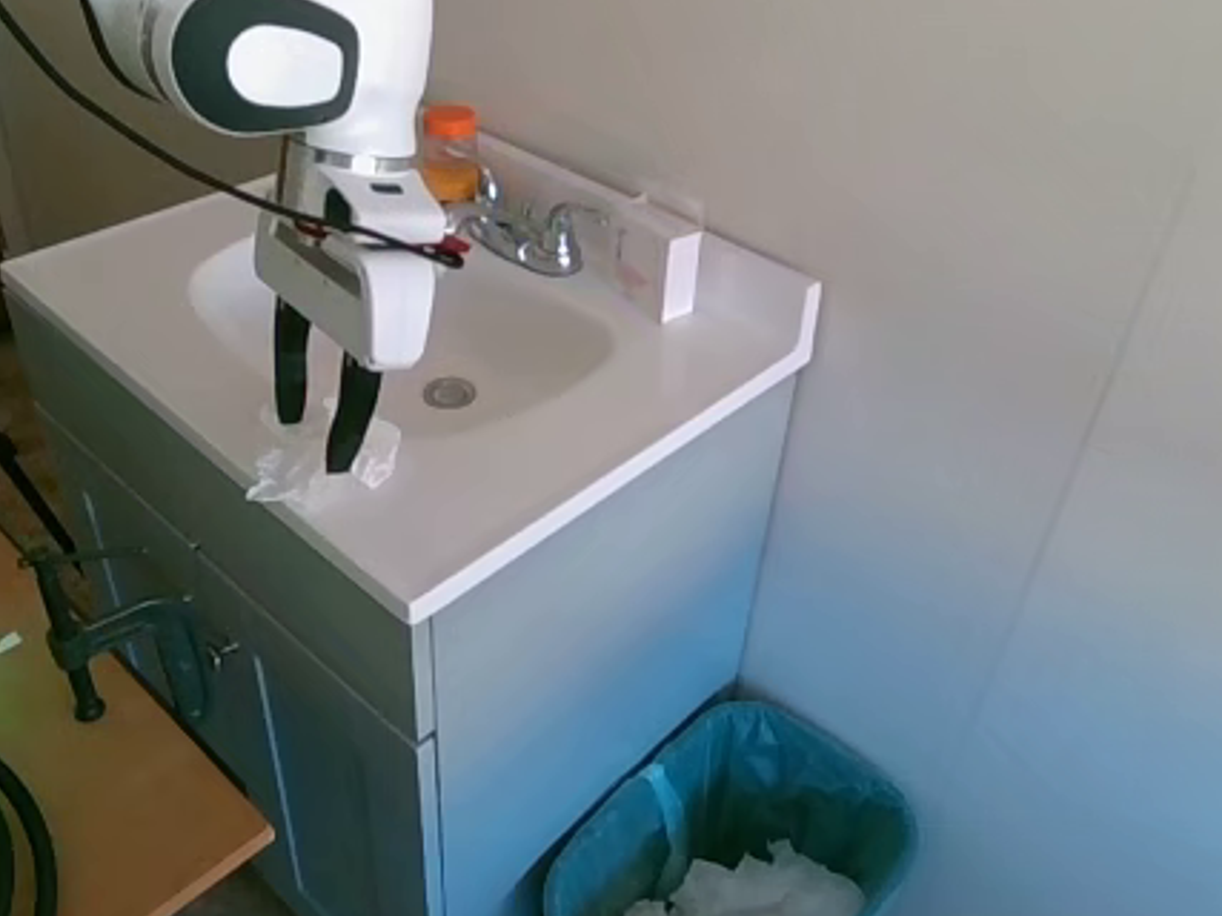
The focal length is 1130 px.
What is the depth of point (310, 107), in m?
0.66
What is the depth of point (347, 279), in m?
0.73
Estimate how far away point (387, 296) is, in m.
0.70
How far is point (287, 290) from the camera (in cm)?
80.0
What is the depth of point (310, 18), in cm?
64.1
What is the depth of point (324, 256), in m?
0.76
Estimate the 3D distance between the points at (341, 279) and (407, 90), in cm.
12.8
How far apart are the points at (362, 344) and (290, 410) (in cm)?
15.9
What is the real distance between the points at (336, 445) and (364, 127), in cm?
21.5
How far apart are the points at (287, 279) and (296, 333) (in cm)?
4.5
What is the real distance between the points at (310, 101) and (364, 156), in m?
0.06
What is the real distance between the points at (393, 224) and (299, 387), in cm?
20.4
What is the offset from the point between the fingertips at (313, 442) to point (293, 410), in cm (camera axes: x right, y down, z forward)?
-2.1, -2.3, 2.6
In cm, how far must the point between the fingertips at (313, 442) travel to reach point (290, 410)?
4.1
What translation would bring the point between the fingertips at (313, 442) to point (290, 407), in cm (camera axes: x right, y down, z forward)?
-2.2, -2.5, 2.4
